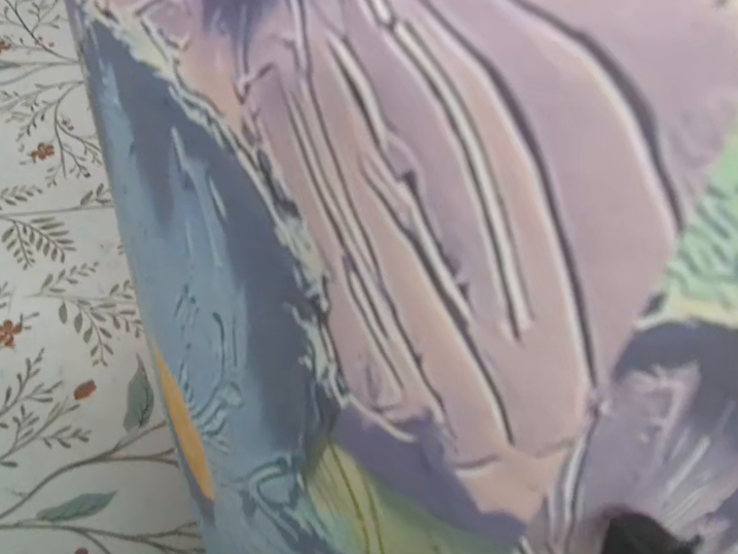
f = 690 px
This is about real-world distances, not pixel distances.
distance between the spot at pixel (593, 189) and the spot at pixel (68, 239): 32.1 cm.
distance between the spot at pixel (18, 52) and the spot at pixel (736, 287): 45.5 cm.
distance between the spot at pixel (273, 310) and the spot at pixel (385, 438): 2.2 cm.
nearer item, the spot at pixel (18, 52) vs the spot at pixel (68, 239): The spot at pixel (68, 239).
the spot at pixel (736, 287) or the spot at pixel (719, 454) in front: The spot at pixel (736, 287).
